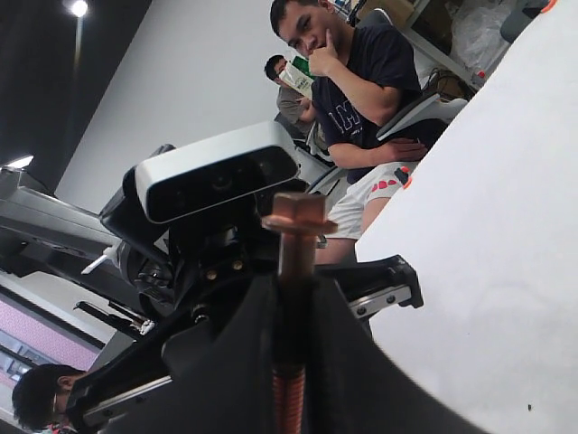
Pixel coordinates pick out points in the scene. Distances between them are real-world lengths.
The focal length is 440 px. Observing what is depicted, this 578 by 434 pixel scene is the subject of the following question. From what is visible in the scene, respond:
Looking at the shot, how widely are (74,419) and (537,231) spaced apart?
336 millimetres

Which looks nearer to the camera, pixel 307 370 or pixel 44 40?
pixel 307 370

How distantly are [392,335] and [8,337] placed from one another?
156.79 inches

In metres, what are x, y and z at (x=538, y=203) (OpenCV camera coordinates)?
(0.202, 0.004, 0.369)

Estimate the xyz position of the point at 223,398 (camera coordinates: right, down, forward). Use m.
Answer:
(-0.011, 0.031, 0.068)

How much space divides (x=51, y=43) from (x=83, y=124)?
0.66 meters

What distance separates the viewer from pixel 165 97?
3.60 metres

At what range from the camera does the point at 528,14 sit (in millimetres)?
639

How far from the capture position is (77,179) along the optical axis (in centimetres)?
382.7

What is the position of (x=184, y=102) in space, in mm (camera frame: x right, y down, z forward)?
(-900, -780, 3600)

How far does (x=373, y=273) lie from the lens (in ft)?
0.55

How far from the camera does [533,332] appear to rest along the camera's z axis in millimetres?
299

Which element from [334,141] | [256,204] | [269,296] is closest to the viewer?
[269,296]

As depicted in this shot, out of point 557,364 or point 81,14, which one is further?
point 81,14

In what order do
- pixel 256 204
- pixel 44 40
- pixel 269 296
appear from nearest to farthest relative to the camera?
pixel 269 296 < pixel 256 204 < pixel 44 40

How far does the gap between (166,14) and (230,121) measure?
953 mm

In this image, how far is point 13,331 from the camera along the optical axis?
3508 millimetres

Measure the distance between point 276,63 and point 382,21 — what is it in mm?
1677

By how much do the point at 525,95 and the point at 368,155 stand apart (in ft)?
3.12

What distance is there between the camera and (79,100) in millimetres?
3659

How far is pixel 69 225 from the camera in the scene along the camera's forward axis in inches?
16.33

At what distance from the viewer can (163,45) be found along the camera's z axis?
11.589ft

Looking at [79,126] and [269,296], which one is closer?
[269,296]
